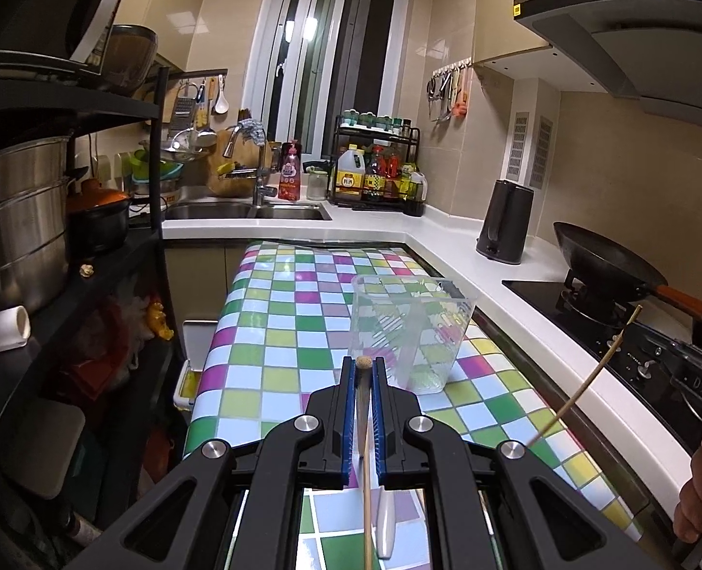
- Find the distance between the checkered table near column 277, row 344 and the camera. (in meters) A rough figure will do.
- Maybe 0.45 meters.
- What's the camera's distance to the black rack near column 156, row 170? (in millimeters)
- That's 682 millimeters.
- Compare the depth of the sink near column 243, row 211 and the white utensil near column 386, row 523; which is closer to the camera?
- the white utensil
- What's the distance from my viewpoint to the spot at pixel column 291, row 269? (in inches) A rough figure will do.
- The depth is 28 inches.
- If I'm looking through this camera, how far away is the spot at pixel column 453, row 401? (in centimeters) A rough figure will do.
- 37 centimeters, roughly.
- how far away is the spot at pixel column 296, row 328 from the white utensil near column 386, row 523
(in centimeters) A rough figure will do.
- My estimate is 35 centimeters.
